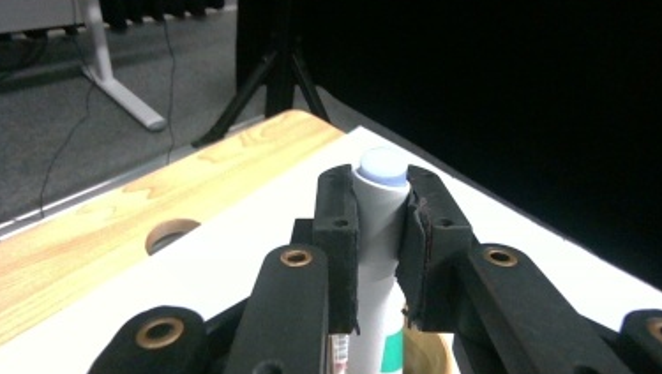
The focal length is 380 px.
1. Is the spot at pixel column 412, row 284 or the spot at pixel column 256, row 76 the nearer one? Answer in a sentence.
Of the spot at pixel column 412, row 284 and the spot at pixel column 256, row 76, the camera is closer to the spot at pixel column 412, row 284.
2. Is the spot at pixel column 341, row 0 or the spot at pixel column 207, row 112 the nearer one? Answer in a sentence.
Of the spot at pixel column 341, row 0 and the spot at pixel column 207, row 112, the camera is closer to the spot at pixel column 341, row 0.
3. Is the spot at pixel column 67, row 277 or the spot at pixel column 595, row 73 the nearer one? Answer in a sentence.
Of the spot at pixel column 67, row 277 and the spot at pixel column 595, row 73, the camera is closer to the spot at pixel column 67, row 277.
